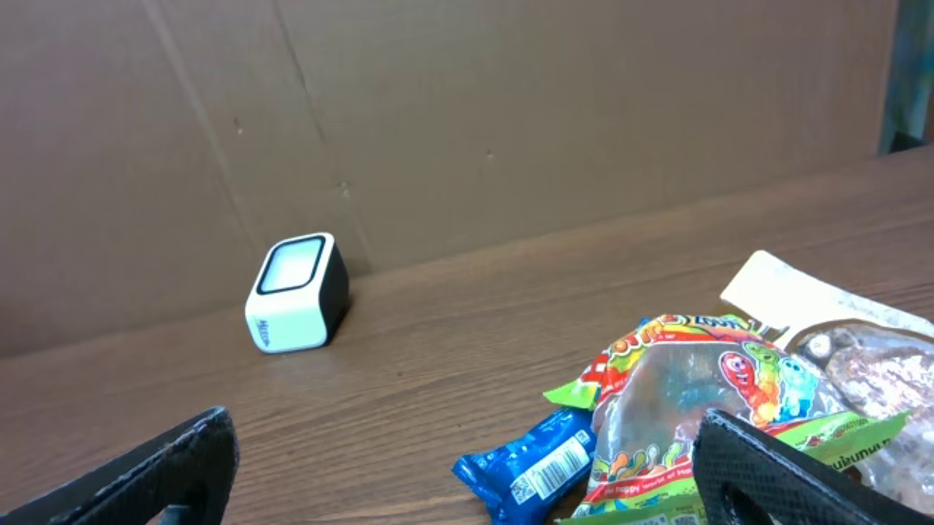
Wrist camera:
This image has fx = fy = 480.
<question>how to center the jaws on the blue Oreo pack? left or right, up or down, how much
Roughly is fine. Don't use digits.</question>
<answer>Right: three centimetres, then down: fourteen centimetres</answer>
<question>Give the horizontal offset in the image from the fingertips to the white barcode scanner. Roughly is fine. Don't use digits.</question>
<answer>Left: seventeen centimetres</answer>
